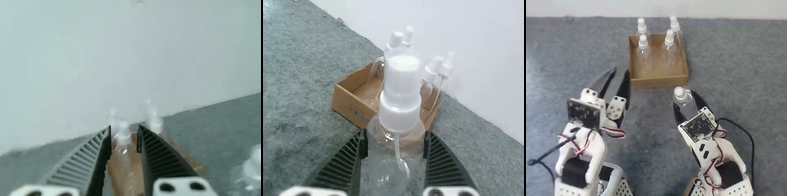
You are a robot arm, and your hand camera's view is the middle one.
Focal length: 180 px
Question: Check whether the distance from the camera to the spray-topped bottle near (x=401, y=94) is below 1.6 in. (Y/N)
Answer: N

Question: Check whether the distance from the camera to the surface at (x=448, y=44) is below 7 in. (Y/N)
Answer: N

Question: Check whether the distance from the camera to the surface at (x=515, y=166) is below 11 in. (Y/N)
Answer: N

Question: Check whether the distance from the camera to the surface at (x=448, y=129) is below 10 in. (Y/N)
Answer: N

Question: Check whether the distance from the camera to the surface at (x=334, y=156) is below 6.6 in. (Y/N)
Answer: Y

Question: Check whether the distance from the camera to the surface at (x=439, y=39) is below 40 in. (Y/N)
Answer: Y

